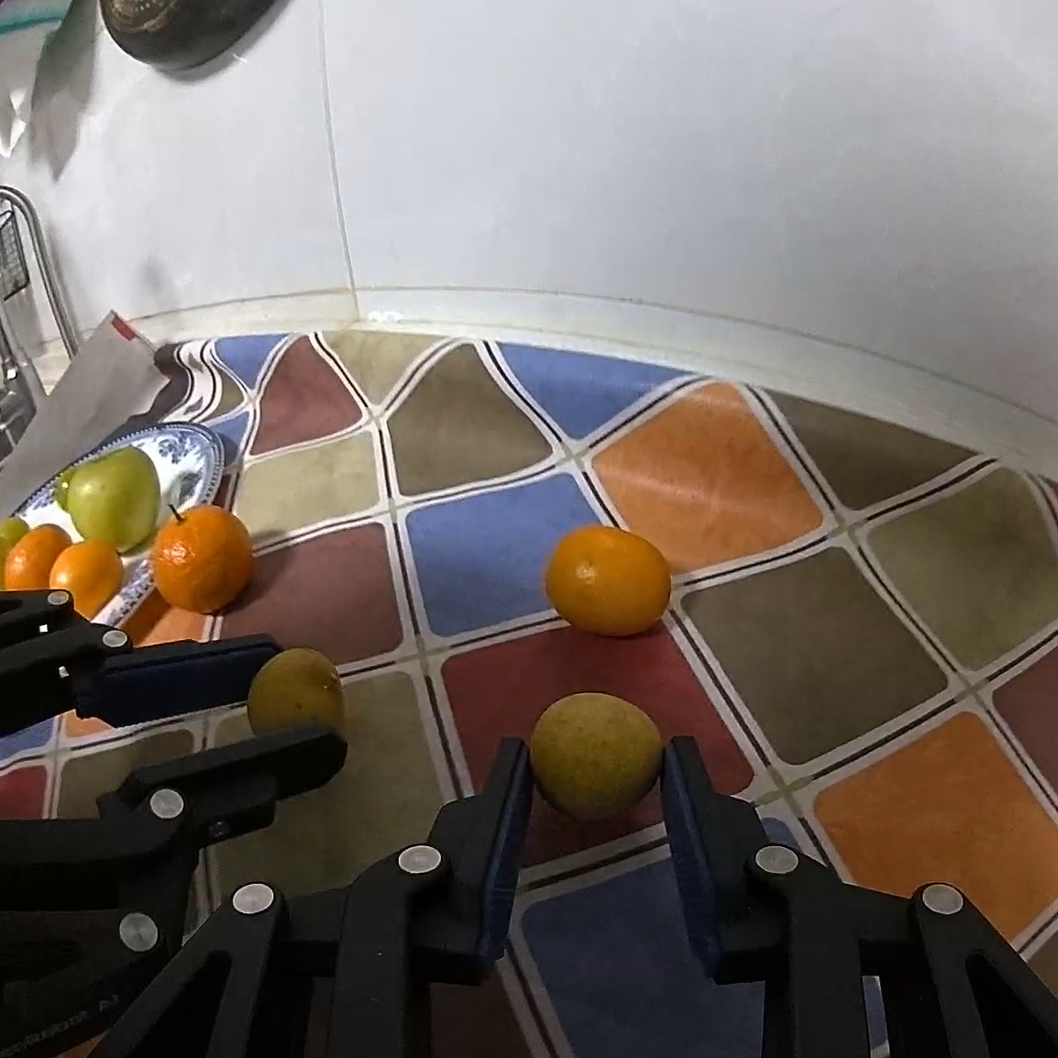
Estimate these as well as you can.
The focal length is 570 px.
Prompt: So that the arms' paths don't cross, which object should the right-hand arm in the image handle, the orange at pixel (605, 579) or the green apple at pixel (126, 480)?
Response: the orange

Prompt: Keeping the green apple visible while masking the orange at pixel (605, 579), from which side of the image should a card slide in: left or right?
Response: right

